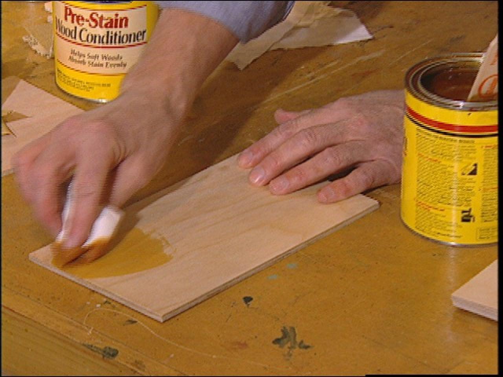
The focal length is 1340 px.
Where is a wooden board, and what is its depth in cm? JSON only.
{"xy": [205, 238], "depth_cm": 109.5}
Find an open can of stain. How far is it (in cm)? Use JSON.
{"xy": [450, 154], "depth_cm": 105.9}
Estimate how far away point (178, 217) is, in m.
1.127
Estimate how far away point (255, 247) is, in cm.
108.5
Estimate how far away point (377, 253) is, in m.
1.089
